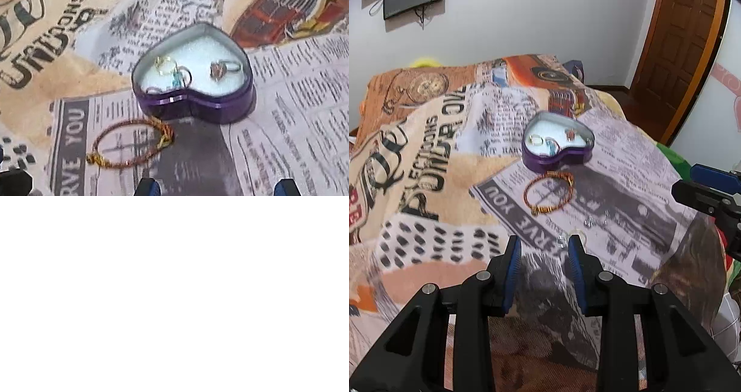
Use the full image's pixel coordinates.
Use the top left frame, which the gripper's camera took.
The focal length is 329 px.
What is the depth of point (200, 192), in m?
0.214
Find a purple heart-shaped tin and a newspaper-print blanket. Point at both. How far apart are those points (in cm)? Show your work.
Purple heart-shaped tin: at (203, 109), depth ≈ 26.2 cm
Newspaper-print blanket: at (330, 103), depth ≈ 27.2 cm
Offset across the image ≈ 11.0 cm
Depth offset = 27.2 - 26.2 = 1.0 cm
Straight-line distance = sqrt(offset across the image^2 + depth offset^2) = sqrt(11.0^2 + 1.0^2) = 11.0 cm
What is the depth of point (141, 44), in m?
0.331
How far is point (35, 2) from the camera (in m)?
0.380
